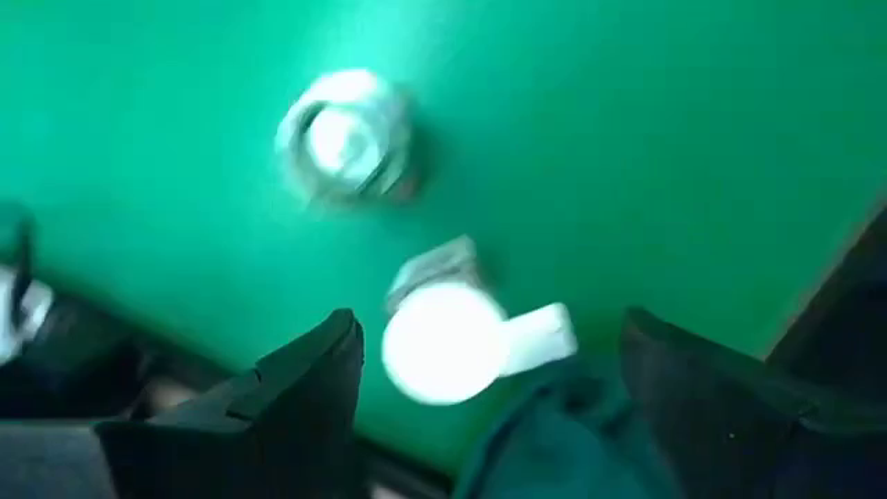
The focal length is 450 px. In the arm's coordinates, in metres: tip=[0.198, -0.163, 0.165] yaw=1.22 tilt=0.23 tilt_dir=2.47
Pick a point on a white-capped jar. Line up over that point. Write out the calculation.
White-capped jar: at (441, 340)
Going straight down, the gripper lands at: (459, 274)
Gap right in the picture ≈ -0.009 m
Gap up in the picture ≈ -0.022 m
Picture right, in the arm's axes = (cos(yaw), sin(yaw)) = (cos(1.22), sin(1.22)) = (0.344, 0.939)
Picture up, in the arm's axes = (-sin(yaw), cos(yaw)) = (-0.939, 0.344)
Move = gap right × picture right + gap up × picture up = -0.009 × (0.344, 0.939) + (-0.022) × (-0.939, 0.344) = (0.018, -0.016) m
New position = tip + move = (0.198, -0.163) + (0.018, -0.016) = (0.216, -0.179) m
Distance to move = √(0.018² + (-0.016)²) = 0.024 m
Lined up to begin with (within 0.02 m)? 0.024 ≥ 0.02, so no
